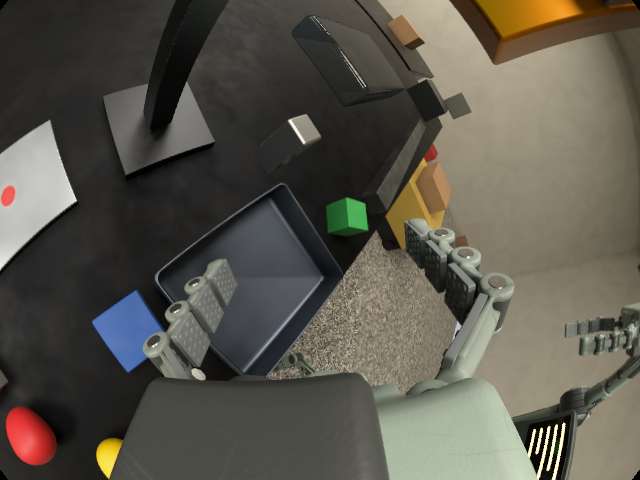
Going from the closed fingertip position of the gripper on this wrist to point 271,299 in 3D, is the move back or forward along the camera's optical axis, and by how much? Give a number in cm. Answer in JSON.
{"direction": "forward", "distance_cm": 18.7}

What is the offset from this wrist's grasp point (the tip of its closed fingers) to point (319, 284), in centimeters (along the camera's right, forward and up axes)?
(0.2, 25.2, -6.6)

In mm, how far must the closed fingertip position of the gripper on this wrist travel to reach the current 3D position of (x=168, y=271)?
207

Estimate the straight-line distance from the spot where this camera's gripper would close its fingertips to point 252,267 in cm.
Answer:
20.2

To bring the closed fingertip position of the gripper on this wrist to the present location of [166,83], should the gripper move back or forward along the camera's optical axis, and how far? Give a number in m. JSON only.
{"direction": "forward", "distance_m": 0.027}

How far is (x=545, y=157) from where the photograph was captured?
7.626 feet

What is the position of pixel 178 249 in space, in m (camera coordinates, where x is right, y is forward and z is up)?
(-0.178, 0.262, -0.012)

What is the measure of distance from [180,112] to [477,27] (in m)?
0.354

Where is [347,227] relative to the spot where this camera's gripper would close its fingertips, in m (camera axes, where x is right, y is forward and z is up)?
(0.050, 0.261, 0.031)

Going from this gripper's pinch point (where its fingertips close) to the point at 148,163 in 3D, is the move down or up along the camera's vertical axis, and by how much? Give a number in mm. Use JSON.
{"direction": "up", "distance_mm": 105}

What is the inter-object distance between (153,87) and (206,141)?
0.117 meters

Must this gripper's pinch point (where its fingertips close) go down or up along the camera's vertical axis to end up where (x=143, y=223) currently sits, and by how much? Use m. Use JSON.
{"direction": "up", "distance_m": 0.030}

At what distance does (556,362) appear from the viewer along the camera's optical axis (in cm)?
182.0

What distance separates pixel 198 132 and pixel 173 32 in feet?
0.561

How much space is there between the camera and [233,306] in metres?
0.295

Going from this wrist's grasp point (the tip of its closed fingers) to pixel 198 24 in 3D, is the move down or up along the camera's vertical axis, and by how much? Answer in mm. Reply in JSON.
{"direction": "up", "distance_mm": 195}

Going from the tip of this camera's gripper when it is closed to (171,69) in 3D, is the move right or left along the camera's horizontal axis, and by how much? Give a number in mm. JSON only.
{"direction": "left", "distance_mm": 146}

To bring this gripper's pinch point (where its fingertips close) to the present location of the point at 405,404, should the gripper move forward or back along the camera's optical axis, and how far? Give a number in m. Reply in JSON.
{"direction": "back", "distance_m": 0.115}

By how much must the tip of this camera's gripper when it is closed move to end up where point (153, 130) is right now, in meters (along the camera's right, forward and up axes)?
(-0.219, 0.088, 0.155)

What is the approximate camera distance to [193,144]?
27.7cm
